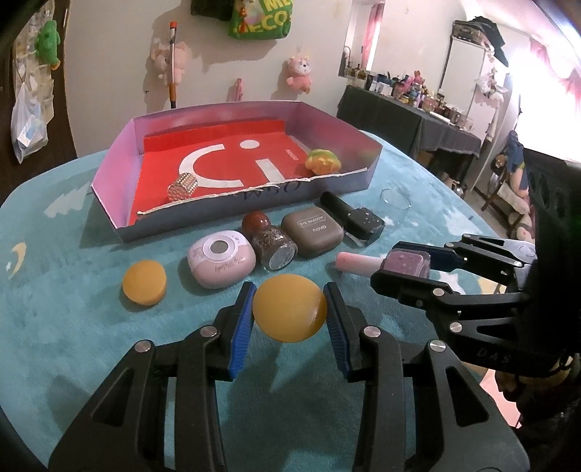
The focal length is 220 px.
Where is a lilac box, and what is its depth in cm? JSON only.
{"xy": [109, 203], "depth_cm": 15.3}
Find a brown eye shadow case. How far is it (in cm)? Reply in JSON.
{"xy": [312, 234], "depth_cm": 19.1}
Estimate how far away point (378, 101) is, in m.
1.118
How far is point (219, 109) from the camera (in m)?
0.324
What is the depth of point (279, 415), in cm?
10.1
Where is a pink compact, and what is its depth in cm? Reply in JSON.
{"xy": [221, 262], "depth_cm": 15.1}
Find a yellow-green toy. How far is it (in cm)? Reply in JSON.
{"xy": [322, 160], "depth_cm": 26.9}
